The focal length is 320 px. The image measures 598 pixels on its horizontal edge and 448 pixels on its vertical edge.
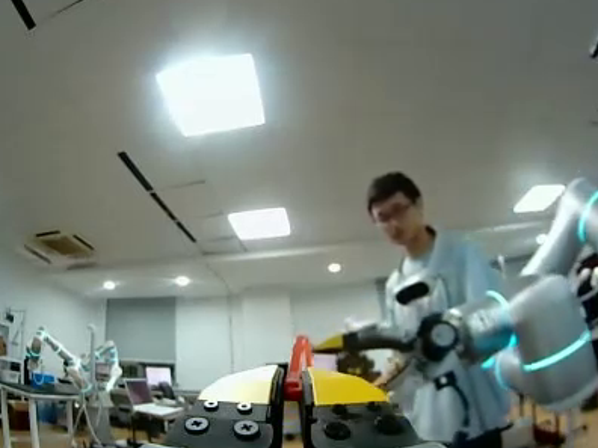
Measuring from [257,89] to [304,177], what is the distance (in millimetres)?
1074

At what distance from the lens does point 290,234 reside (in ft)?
12.290

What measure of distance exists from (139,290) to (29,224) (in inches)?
92.06

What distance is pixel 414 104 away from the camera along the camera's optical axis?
204.4 centimetres

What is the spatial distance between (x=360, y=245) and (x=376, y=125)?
203.8 cm

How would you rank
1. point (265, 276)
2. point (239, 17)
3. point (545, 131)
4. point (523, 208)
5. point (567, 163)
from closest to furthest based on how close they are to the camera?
1. point (239, 17)
2. point (545, 131)
3. point (567, 163)
4. point (523, 208)
5. point (265, 276)

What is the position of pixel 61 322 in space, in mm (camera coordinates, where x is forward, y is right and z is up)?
(4154, -4045, -1647)

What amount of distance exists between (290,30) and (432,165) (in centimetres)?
181.2

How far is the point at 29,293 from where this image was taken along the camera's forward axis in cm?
359.3

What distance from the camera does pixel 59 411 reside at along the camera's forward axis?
3167 millimetres

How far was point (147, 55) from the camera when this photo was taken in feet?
4.886

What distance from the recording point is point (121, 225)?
10.318ft

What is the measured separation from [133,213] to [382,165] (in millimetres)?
2457

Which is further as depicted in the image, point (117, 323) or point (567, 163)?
point (117, 323)

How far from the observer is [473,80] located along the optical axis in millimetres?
1815

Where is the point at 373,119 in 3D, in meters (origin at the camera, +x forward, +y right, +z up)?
(2.184, 0.538, 0.753)

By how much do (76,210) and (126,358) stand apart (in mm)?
3269

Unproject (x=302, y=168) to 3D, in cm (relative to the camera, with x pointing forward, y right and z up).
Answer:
(264.5, 3.2, 46.6)

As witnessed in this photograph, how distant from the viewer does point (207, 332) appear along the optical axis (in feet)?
15.979

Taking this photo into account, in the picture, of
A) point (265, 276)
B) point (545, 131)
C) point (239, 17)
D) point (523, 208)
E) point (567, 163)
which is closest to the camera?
point (239, 17)

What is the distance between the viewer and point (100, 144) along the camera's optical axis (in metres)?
2.033

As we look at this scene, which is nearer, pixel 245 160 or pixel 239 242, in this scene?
pixel 245 160
